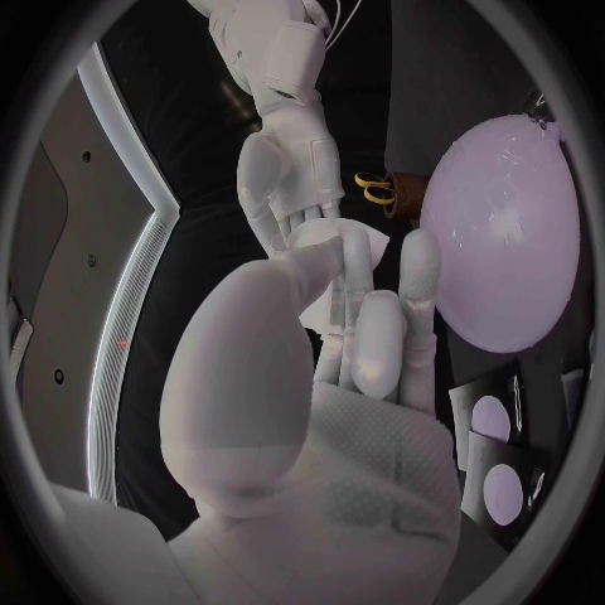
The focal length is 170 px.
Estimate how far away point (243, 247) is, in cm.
84.7
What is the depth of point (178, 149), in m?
0.803
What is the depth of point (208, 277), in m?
0.824
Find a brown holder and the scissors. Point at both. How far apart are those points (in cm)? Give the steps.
Brown holder: pixel (410, 189), depth ≈ 26.1 cm
Scissors: pixel (377, 189), depth ≈ 28.5 cm
Gap in the image plane ≈ 6.0 cm
Depth gap = 28.5 - 26.1 = 2.4 cm
Total distance = √(gap in the image plane² + depth gap²) = √(6.0² + 2.4²) = 6.5 cm
